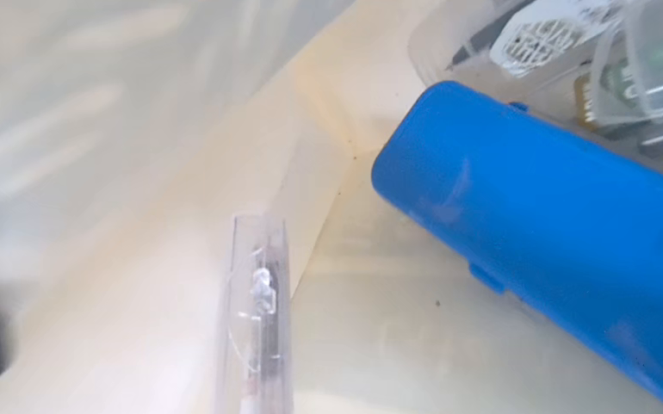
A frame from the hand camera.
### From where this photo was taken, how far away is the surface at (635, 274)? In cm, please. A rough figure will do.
About 19 centimetres.

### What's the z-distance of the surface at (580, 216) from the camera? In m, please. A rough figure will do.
Maybe 0.21 metres.

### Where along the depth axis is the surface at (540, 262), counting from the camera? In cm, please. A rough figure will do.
Looks like 21 centimetres.

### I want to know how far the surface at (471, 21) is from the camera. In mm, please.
Roughly 263 millimetres from the viewpoint.

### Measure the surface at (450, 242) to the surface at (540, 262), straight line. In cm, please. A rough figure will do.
That's roughly 3 centimetres.

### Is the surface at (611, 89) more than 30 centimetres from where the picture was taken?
no

